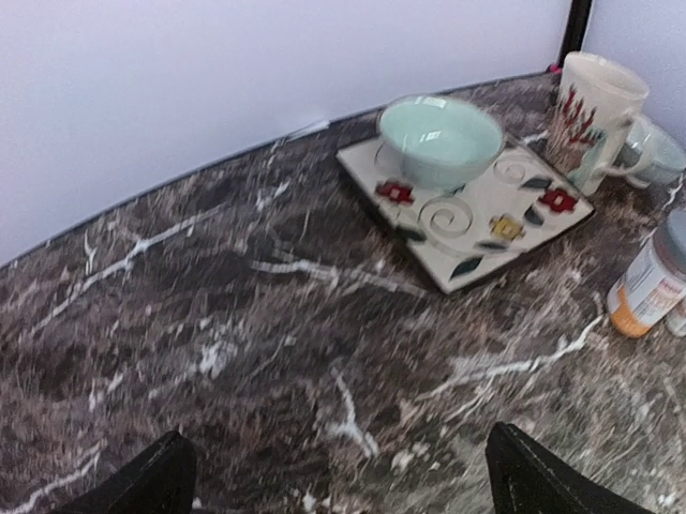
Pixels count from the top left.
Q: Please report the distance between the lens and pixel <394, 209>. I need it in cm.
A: roughly 32.9 cm
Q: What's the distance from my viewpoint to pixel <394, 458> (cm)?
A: roughly 21.5 cm
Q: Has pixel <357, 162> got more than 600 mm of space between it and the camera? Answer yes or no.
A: no
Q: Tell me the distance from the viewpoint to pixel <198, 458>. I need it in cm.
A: roughly 22.1 cm
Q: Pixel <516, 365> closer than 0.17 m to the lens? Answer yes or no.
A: no
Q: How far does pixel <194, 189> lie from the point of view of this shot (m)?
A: roughly 0.398 m
